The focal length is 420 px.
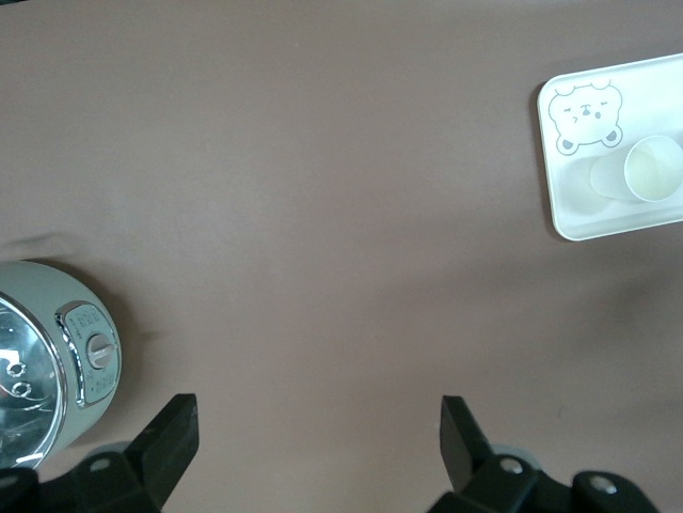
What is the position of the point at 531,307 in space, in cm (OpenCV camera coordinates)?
(26.4, 6.5, 58.1)

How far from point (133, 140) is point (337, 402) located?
1.468ft

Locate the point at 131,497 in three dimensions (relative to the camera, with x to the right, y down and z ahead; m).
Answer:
(-0.047, 0.052, 0.090)

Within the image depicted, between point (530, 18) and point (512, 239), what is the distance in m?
0.293

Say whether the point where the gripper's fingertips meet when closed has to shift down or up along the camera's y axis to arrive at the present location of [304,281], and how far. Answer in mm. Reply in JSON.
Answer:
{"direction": "up", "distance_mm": 34}

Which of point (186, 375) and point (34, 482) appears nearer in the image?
point (34, 482)

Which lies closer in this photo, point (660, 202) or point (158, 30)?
point (158, 30)

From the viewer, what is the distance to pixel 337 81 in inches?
21.30

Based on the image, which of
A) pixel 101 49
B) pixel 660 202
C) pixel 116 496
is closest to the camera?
pixel 116 496

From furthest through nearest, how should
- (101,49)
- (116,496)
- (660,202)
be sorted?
(660,202) > (101,49) > (116,496)

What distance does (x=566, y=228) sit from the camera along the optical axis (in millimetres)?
567

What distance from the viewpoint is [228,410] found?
0.578 meters

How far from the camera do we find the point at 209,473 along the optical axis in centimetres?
58.6

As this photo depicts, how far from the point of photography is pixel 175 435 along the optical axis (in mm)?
133

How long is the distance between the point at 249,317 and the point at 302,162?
0.221m

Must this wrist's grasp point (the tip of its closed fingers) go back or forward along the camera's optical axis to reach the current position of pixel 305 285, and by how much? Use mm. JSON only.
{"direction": "forward", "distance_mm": 401}

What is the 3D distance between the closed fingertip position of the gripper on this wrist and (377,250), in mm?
411

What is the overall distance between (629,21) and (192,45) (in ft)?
1.895

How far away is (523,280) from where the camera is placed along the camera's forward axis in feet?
1.892

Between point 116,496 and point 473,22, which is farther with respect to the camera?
point 473,22

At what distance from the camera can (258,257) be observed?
1.834ft

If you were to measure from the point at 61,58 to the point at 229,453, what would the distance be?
572 millimetres

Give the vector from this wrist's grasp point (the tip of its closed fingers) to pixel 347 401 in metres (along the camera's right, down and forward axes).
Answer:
(0.014, 0.135, 0.419)

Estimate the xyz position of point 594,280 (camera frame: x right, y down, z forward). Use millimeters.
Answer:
(354, 27, 581)

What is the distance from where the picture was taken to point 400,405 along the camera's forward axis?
1.926 ft

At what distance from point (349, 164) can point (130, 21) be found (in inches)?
13.07

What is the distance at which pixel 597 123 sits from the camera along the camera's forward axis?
55.7 cm
